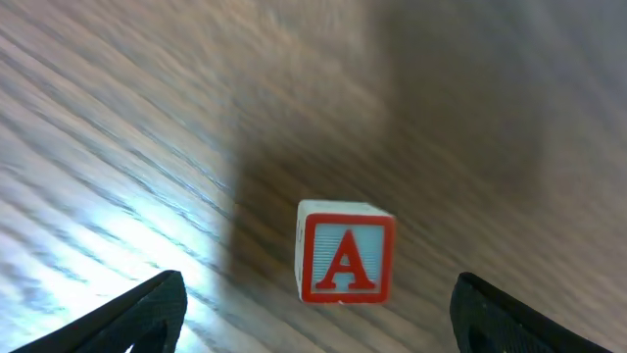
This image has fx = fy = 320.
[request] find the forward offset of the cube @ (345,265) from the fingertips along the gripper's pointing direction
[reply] 0.8 centimeters.
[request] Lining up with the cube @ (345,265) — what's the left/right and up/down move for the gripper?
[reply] 1.0 centimeters to the right, then 0.2 centimeters up.
